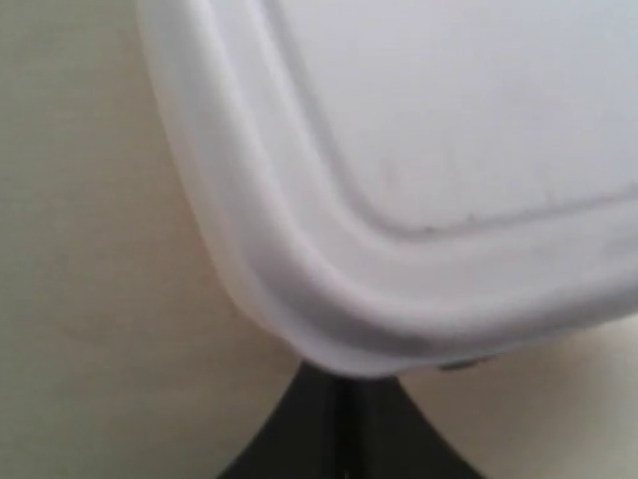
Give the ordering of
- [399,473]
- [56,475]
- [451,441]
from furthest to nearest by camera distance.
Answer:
[451,441]
[56,475]
[399,473]

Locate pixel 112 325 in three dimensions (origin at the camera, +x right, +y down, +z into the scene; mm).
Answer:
(-43, 18, 132)

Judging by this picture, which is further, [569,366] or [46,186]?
[569,366]

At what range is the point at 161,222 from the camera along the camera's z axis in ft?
0.459

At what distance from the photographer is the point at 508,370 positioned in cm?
15.6

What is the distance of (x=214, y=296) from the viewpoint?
13.9 centimetres

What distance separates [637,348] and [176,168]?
0.128 metres

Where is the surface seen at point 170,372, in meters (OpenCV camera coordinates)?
(-0.031, 0.028, 0.133)

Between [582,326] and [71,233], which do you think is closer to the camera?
[71,233]

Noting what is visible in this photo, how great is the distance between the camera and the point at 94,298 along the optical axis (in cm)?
13.2

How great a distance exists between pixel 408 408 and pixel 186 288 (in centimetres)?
6.4

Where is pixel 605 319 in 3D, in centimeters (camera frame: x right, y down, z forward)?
(7.6, 2.1, 16.5)

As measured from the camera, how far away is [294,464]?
0.077m

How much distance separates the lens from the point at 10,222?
131 mm

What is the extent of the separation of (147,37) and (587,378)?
0.456 ft

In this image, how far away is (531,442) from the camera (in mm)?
152

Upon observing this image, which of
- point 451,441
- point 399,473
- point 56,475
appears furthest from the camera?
point 451,441

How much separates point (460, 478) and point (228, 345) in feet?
0.241

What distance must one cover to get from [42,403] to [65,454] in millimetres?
11

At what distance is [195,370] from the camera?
134 millimetres

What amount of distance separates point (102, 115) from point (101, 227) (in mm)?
26

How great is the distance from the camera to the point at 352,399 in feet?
0.319

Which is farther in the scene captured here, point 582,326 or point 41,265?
point 582,326
